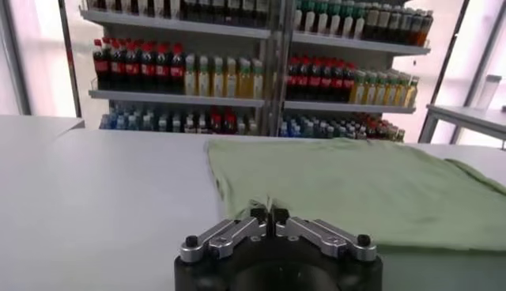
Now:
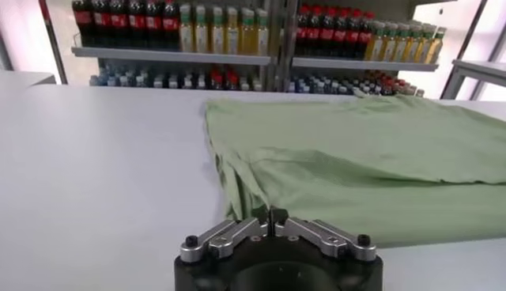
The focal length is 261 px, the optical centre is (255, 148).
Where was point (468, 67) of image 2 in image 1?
[439, 111]
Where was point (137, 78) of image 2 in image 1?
[144, 117]
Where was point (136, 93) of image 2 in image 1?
[151, 135]
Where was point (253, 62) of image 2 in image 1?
[249, 104]
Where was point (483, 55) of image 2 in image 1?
[459, 99]
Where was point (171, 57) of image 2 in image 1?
[176, 99]
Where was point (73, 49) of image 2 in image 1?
[90, 92]
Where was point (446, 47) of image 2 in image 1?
[421, 92]
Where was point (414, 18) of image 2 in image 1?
[393, 67]
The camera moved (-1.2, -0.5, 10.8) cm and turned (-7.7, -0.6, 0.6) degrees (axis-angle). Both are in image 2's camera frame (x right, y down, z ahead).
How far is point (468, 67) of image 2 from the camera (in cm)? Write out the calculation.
Match in image 1: (439, 111)
Lens distortion: small
Corrected for the turn = (439, 111) rotated by (7.7, 0.6, -0.6) degrees = (448, 72)
Disparity in x = 448 - 468 = -20 px
Pixels from centre = 448 - 255 = 193 px
Depth = (focal length * move right - pixels from centre * move ahead) / disparity = (261 * (-1.2) - 193 * 10.8) / (-20) = (-313.2 - 2084.4) / (-20) = -2397.6 / (-20) = 119.9 cm
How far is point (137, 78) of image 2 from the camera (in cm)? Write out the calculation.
Match in image 1: (144, 117)
Lens distortion: small
Corrected for the turn = (144, 117) rotated by (7.7, 0.6, -0.6) degrees = (144, 82)
Disparity in x = 144 - 137 = 7 px, too small to triangulate
Estimated depth ≈ 118.1 cm
